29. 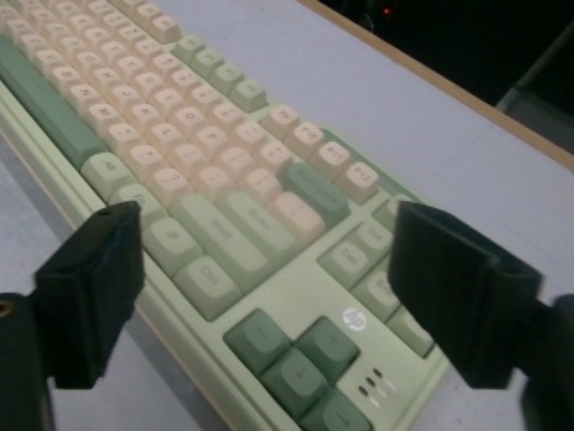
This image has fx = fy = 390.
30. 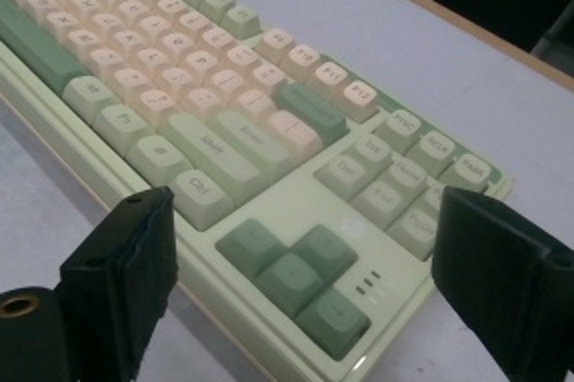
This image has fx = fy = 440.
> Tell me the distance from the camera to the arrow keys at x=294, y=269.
14.8 centimeters
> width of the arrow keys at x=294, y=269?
1.8 centimeters
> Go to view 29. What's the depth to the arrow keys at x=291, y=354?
13.8 centimeters
